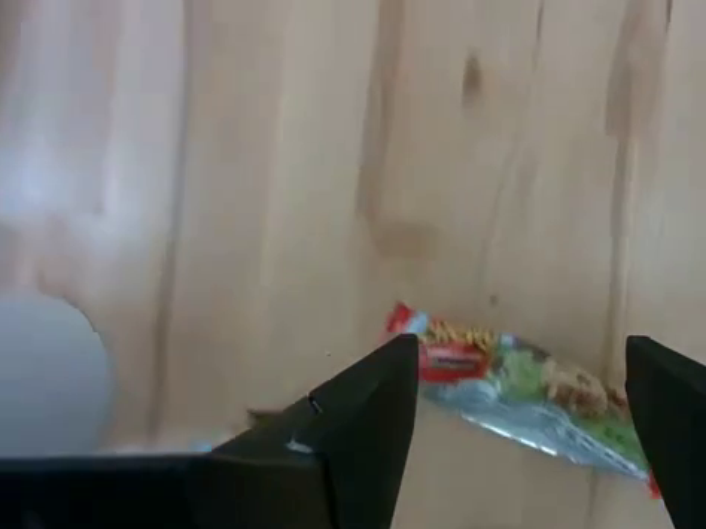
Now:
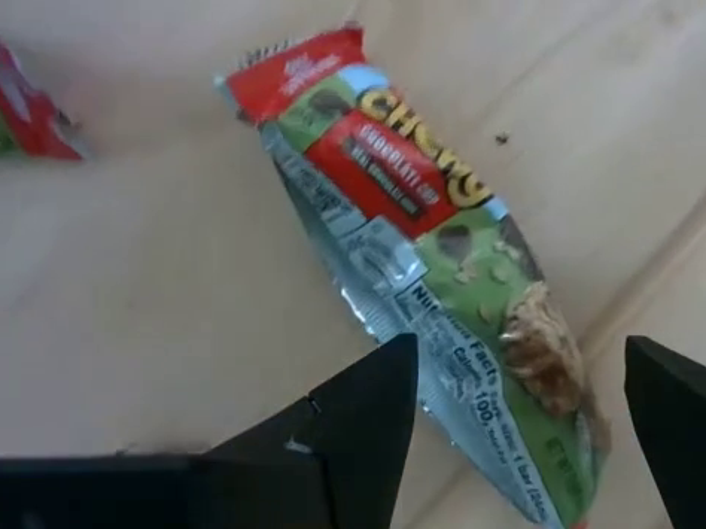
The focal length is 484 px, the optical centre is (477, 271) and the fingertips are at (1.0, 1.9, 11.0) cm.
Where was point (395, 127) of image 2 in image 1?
[441, 340]
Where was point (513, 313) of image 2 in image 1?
[545, 382]
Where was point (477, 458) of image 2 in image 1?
[589, 461]
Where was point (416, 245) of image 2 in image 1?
[485, 379]
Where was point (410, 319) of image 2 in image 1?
[510, 413]
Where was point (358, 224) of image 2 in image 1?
[454, 388]
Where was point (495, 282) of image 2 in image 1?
[529, 373]
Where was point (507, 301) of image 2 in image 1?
[539, 378]
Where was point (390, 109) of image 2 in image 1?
[434, 333]
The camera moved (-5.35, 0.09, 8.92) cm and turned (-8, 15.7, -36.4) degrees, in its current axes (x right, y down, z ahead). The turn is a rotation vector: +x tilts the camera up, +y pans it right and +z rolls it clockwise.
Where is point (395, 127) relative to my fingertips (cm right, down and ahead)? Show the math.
In image 1: (441, 340)
Lens distortion: small
With the camera's turn undone = (441, 340) rotated by (8, -15.7, 36.4) degrees = (295, 199)
Shift in x = 295 - 395 = -100 px
Pixels from centre = 295 - 477 = -182 px
Depth = (focal length * move right - pixels from centre * move ahead) / shift = (484 * (-5.35) - (-182) * 8.92) / (-100) = (-2589.4 - (-1623.44)) / (-100) = -965.96 / (-100) = 9.7 cm
Right of the camera = (x - centre x) * depth / focal length = (395 - 477) * 9.7 / 484 = -1.6 cm
Down from the camera = (y - centre y) * depth / focal length = (127 - 271) * 9.7 / 484 = -2.9 cm
From the fingertips = (right, down, depth) - fingertips = (-1.6, -2.9, 9.7) - (1.0, 1.9, 11.0) = (-2.6, -4.8, -1.3) cm
Between the fingers? no
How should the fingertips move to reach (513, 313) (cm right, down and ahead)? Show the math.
In image 1: (545, 382)
Lens distortion: small
With the camera's turn undone = (545, 382) rotated by (8, -15.7, 36.4) degrees = (362, 295)
Shift in x = 362 - 513 = -151 px
Pixels from centre = 362 - 477 = -115 px
Depth = (focal length * move right - pixels from centre * move ahead) / shift = (484 * (-5.35) - (-115) * 8.92) / (-151) = (-2589.4 - (-1025.8)) / (-151) = -1563.6 / (-151) = 10.4 cm
Right of the camera = (x - centre x) * depth / focal length = (513 - 477) * 10.4 / 484 = 0.8 cm
Down from the camera = (y - centre y) * depth / focal length = (313 - 271) * 10.4 / 484 = 0.9 cm
From the fingertips = (right, down, depth) - fingertips = (0.8, 0.9, 10.4) - (1.0, 1.9, 11.0) = (-0.2, -1.0, -0.6) cm
Between the fingers? maybe
